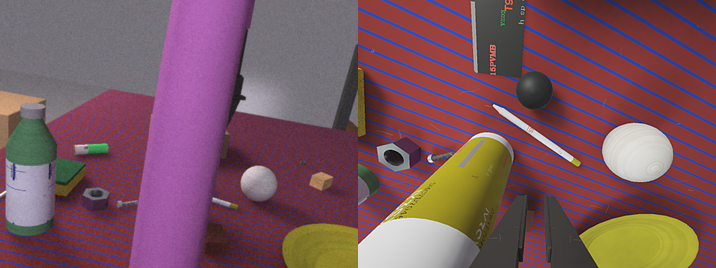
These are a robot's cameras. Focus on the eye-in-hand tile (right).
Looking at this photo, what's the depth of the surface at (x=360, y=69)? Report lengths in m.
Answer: 0.163
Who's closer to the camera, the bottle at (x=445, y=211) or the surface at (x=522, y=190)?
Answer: bottle at (x=445, y=211)
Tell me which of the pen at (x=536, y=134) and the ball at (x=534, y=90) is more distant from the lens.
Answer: pen
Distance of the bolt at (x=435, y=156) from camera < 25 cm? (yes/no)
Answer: Yes
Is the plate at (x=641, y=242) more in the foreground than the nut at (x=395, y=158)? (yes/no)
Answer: No
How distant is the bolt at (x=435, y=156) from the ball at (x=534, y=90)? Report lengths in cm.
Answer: 17.0
